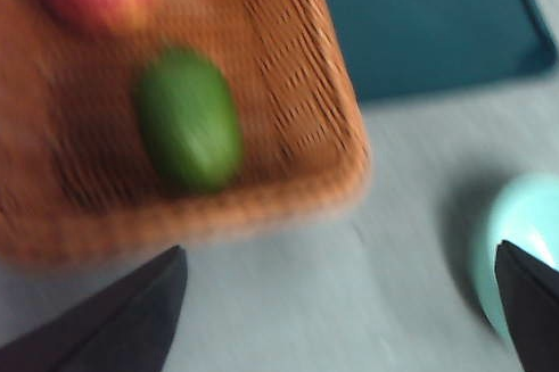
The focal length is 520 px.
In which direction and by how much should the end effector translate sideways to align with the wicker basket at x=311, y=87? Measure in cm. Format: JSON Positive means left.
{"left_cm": 2.1}
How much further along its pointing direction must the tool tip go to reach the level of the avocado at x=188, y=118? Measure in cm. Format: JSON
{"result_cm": 15.1}
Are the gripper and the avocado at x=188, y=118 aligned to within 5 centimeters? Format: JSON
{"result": false}
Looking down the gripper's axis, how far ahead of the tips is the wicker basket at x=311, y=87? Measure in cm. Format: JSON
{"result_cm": 20.6}
